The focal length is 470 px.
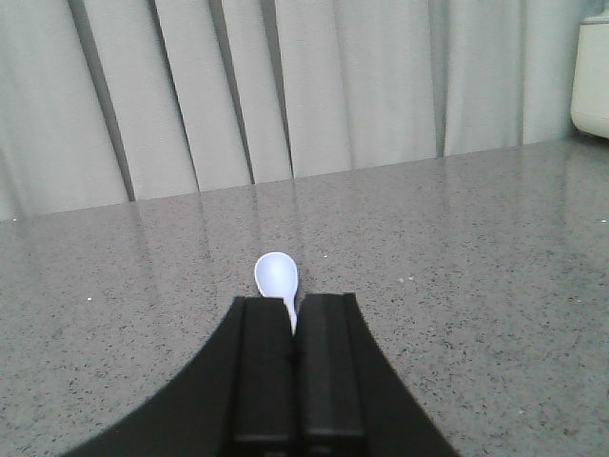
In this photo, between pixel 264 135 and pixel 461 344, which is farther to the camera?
pixel 264 135

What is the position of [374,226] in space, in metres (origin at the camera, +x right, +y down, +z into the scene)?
(0.090, 0.017, 0.508)

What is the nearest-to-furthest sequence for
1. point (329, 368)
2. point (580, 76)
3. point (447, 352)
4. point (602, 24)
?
point (329, 368)
point (447, 352)
point (602, 24)
point (580, 76)

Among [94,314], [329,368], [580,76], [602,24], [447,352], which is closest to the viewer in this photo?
[329,368]

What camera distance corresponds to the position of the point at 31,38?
0.629 m

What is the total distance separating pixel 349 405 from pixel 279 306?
35mm

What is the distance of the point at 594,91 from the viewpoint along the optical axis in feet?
2.110

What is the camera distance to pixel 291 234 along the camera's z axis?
513 mm

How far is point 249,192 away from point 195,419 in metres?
0.610

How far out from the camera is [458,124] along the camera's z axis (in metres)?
0.710

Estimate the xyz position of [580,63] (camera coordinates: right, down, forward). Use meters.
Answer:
(0.406, -0.206, 0.661)

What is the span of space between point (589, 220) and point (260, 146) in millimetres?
421

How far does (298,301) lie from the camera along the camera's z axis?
15.14 inches

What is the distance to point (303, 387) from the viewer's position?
79 millimetres

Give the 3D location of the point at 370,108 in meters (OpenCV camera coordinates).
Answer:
(0.120, -0.153, 0.708)

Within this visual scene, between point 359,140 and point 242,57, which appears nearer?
point 242,57

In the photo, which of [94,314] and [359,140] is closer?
[94,314]

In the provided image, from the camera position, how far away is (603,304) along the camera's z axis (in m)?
0.330

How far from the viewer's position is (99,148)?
2.221 feet

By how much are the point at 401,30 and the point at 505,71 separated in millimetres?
176

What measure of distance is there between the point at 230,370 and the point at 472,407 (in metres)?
0.225

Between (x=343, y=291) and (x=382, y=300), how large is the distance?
0.034 metres

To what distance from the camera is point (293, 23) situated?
63.7cm
